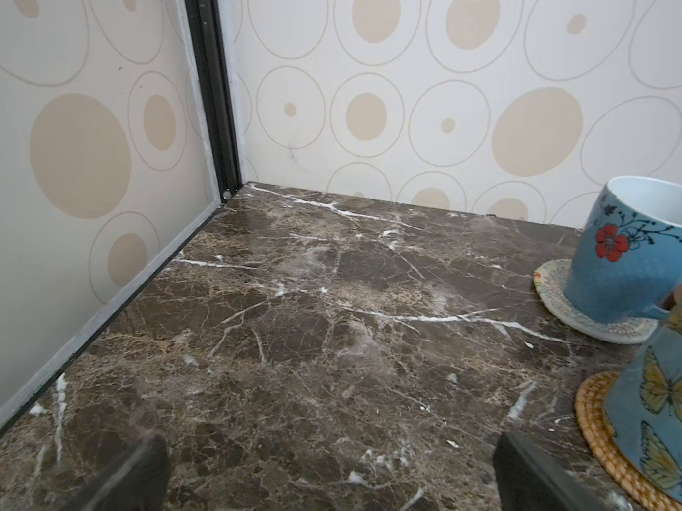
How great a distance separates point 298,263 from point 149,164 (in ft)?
0.695

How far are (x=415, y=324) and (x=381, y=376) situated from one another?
0.208 ft

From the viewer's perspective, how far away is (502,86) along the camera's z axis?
1.389 feet

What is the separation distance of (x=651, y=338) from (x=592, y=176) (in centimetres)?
33.1

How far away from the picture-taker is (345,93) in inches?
18.09

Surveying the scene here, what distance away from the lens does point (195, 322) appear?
0.289 metres

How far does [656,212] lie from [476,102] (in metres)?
0.229

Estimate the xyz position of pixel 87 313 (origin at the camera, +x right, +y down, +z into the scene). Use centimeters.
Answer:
(-25.8, 5.6, 32.8)

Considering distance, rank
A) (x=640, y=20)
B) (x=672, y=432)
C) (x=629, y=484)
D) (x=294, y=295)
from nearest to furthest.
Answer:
(x=672, y=432) < (x=629, y=484) < (x=294, y=295) < (x=640, y=20)

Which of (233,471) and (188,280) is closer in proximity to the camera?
(233,471)

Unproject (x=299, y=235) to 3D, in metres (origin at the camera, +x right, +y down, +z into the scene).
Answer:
(-0.052, -0.022, 0.403)

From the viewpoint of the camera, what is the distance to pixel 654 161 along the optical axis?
1.434 ft

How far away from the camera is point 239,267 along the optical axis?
35.0cm

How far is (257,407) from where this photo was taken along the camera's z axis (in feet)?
0.759

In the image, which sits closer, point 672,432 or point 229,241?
point 672,432

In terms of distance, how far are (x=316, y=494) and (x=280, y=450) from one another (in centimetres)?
3.4

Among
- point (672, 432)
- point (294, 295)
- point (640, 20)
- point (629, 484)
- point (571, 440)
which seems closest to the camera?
point (672, 432)

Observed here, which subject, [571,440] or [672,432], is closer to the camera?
[672,432]

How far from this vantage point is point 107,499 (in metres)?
0.067

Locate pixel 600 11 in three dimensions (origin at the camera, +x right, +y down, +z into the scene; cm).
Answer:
(27.9, -24.6, 37.2)

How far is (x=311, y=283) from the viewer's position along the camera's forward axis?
0.336m

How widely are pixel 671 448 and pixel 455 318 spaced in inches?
6.04

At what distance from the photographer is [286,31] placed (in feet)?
1.425
